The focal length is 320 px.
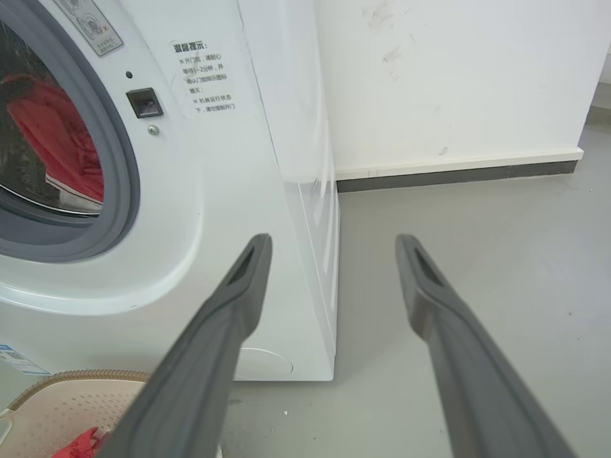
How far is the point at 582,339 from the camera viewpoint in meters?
0.496

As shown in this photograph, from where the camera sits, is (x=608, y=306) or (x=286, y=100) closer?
(x=286, y=100)

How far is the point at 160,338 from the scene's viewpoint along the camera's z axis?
45.6cm

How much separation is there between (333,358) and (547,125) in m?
0.791

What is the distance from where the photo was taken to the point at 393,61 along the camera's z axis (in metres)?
0.717

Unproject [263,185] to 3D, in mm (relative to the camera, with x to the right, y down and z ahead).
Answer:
(-36, -38, 273)

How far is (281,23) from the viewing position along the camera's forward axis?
1.025 feet

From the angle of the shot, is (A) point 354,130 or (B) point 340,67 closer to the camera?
(B) point 340,67

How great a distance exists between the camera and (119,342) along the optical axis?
0.476m

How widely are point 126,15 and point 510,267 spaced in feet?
2.424

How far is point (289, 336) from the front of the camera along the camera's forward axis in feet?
1.400

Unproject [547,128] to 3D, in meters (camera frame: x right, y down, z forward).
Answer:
(0.629, -0.263, 0.758)

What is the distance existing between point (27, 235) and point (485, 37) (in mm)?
901

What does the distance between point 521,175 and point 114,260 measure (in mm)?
981

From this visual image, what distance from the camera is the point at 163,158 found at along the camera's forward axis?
287 millimetres

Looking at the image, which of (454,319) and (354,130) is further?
(354,130)

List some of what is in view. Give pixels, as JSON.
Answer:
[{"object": "rubber ring", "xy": [120, 171]}]

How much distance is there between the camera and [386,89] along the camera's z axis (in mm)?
761
